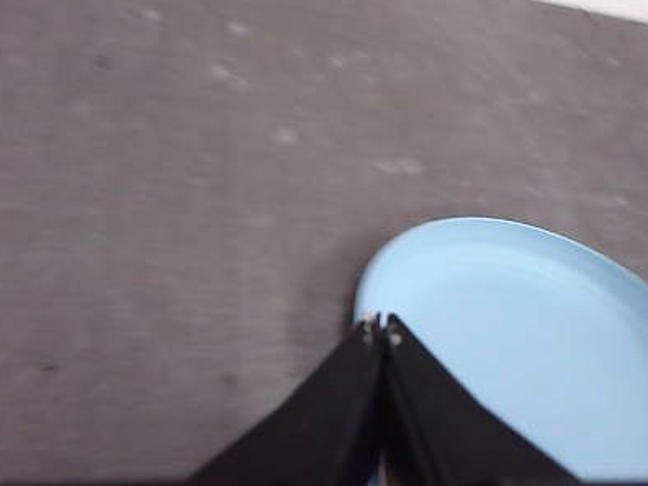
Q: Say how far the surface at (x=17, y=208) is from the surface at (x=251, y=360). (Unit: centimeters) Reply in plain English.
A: Measured in 3D, the distance from the surface at (x=17, y=208) to the surface at (x=251, y=360) is 13.9 centimeters.
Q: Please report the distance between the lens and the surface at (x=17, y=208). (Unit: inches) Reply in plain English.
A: From the lens, the surface at (x=17, y=208) is about 14.8 inches away.
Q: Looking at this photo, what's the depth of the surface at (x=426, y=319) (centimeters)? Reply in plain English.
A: The z-distance from the camera to the surface at (x=426, y=319) is 38.4 centimeters.
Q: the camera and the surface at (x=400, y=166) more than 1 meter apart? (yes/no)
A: no
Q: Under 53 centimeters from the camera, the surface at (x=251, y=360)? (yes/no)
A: yes
